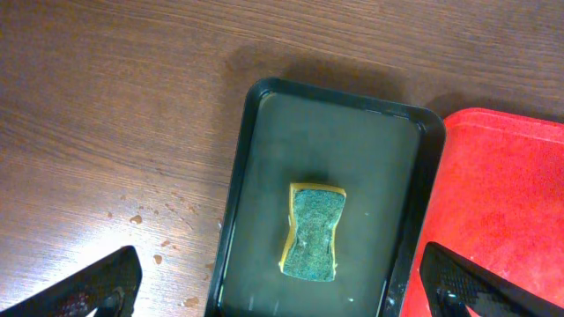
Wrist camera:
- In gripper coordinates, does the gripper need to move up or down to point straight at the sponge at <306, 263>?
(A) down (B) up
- (A) down
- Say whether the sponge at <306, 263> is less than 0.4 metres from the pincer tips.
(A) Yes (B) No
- (A) Yes
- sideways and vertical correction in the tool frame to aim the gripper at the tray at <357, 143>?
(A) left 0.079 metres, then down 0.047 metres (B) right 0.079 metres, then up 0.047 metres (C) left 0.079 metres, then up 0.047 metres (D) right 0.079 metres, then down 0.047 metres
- (D) right 0.079 metres, then down 0.047 metres
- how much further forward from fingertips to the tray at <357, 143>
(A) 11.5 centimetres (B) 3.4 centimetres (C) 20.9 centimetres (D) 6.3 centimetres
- (C) 20.9 centimetres
